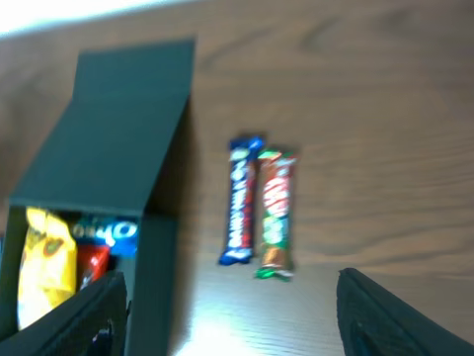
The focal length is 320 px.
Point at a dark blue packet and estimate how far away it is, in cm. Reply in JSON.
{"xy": [237, 252], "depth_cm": 35.6}
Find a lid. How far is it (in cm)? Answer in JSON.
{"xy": [93, 171], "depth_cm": 38.5}
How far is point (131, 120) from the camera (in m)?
0.418
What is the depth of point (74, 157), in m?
0.409
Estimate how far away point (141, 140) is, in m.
0.391
